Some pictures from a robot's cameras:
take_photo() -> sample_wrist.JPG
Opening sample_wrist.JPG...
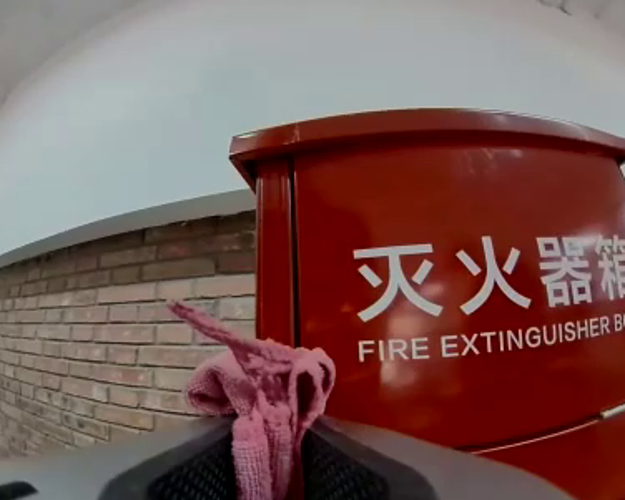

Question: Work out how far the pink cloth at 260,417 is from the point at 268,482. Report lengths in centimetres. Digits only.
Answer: 2.7

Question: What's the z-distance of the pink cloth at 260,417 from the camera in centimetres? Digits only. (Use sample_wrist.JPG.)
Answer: 7.8

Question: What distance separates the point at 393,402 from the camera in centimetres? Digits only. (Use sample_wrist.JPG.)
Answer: 12.0

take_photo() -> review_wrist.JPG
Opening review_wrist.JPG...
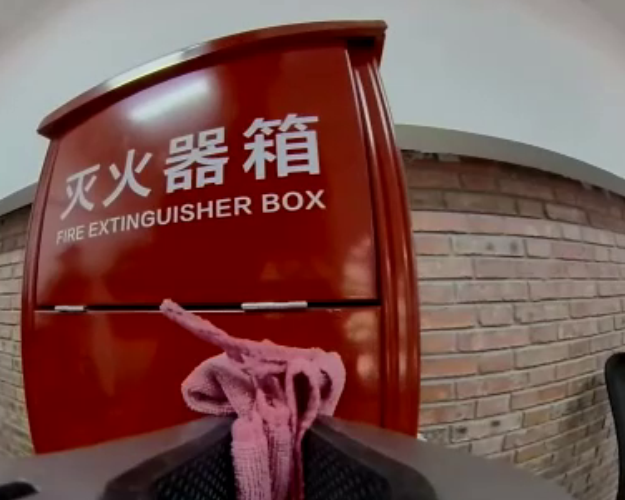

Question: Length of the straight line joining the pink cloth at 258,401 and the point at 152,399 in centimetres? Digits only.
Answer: 10.2

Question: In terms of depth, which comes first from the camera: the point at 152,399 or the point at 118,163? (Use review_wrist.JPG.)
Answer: point at 152,399

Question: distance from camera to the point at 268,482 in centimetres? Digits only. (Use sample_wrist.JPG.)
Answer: 6.9

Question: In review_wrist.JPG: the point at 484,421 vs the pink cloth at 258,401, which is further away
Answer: point at 484,421

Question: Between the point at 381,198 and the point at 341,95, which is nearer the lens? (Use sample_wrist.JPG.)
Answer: point at 381,198

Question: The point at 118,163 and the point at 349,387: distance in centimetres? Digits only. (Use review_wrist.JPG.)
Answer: 22.8

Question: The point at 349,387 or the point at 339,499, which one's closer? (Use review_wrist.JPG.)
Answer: point at 339,499

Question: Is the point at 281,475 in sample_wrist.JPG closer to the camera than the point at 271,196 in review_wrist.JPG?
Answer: yes

